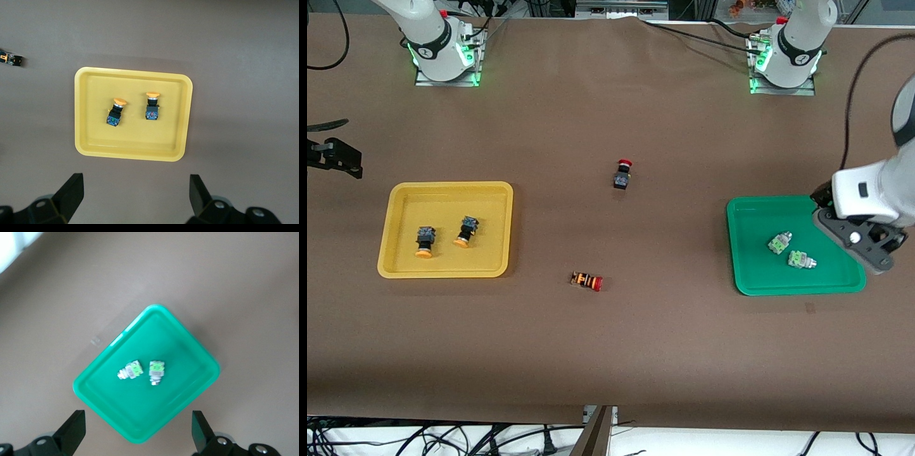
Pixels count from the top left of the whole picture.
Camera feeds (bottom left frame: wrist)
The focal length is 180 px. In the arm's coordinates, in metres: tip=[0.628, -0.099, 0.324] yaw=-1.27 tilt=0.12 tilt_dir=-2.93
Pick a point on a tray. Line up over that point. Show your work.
Tray: pixel (187, 349)
Spot straight below the gripper: (148, 343)
Error right in the picture ≈ 0.105 m
Error up in the picture ≈ -0.019 m
Picture right, in the arm's axes = (cos(yaw), sin(yaw)) = (cos(-1.27), sin(-1.27)) = (0.296, -0.955)
Picture up, in the arm's axes = (-sin(yaw), cos(yaw)) = (0.955, 0.296)
Move = error right · picture right + error up · picture up = 0.105 · (0.296, -0.955) + (-0.019) · (0.955, 0.296) = (0.013, -0.106) m
Goal = tip + move = (0.628, -0.099) + (0.013, -0.106) = (0.641, -0.205) m
Length of the move = √(0.013² + (-0.106)²) = 0.107 m
Lined up before moving (within 0.02 m)? 0.107 ≥ 0.02, so no
